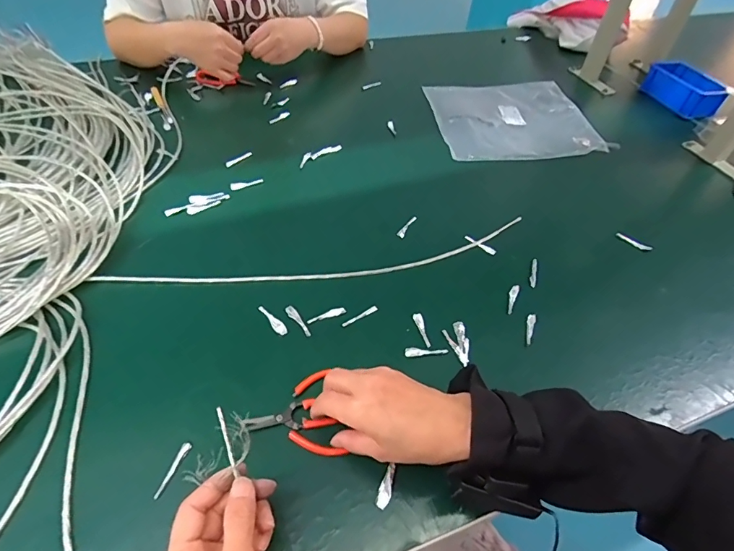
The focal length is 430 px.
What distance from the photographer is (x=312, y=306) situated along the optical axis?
496 millimetres

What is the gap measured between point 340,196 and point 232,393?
0.32 metres

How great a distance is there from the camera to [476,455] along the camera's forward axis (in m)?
0.32

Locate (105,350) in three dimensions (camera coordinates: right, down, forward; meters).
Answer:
(-0.264, 0.076, 0.450)

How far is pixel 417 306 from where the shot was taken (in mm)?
500

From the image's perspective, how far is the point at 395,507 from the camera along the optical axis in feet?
1.20

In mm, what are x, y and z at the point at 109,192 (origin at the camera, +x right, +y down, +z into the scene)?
(-337, -108, 581)

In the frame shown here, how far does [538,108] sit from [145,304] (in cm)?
75.3

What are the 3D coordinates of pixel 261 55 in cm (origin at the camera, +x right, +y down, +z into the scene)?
(-19.3, -40.8, 80.8)

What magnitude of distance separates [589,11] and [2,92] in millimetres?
1196

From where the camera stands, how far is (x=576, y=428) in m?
0.34

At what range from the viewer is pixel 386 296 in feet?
1.66

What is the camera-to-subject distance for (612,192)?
74.0 cm

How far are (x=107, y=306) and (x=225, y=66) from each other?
511 millimetres

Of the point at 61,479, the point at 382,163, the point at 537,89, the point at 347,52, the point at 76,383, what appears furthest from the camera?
the point at 347,52

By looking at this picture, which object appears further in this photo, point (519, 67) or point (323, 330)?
point (519, 67)

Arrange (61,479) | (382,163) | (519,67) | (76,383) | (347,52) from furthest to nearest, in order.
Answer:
(519,67), (347,52), (382,163), (76,383), (61,479)

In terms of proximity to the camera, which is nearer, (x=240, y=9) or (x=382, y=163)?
(x=382, y=163)

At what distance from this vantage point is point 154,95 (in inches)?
31.38

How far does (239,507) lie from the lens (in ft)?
1.00

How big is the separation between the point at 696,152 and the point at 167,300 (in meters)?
0.87

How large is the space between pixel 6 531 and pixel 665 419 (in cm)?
58.2

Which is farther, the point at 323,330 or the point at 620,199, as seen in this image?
the point at 620,199
